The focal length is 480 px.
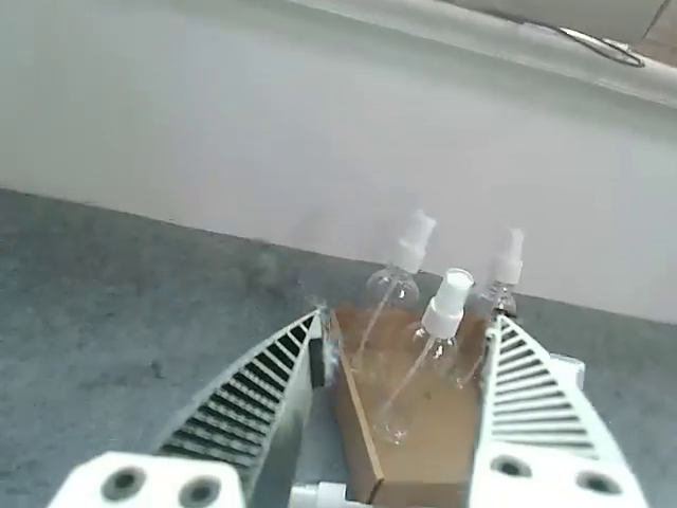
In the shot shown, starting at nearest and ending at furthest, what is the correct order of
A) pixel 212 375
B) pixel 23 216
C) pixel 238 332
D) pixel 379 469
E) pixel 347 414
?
pixel 379 469
pixel 347 414
pixel 212 375
pixel 238 332
pixel 23 216

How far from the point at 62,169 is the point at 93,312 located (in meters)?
0.19

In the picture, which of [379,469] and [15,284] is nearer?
[379,469]

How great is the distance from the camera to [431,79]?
42.5cm

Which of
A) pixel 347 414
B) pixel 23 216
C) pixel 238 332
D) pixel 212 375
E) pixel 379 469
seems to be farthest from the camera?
pixel 23 216

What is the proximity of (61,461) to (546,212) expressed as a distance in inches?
18.48

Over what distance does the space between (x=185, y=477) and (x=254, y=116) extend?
16.36 inches

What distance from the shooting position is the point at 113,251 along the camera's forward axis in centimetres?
45.1

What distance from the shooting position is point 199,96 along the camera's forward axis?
0.44 m

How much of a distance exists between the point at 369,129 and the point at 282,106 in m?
0.08

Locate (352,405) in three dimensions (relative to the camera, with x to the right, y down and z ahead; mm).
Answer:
(10, 100, 316)

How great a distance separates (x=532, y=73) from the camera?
1.369 ft

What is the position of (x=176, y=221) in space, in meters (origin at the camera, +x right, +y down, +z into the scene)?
(-0.173, -0.035, 0.513)

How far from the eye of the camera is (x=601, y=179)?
476 millimetres

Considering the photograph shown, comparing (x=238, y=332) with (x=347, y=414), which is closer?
(x=347, y=414)

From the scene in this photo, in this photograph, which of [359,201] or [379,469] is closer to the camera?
[379,469]

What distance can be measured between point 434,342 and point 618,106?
299mm

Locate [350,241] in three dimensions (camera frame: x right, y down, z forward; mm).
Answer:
(14, -14, 525)

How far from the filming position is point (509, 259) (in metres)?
0.35

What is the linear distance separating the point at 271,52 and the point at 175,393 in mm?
290

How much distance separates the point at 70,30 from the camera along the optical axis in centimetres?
41.0

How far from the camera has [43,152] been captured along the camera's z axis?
47.5 centimetres

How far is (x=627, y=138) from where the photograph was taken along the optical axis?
17.69 inches
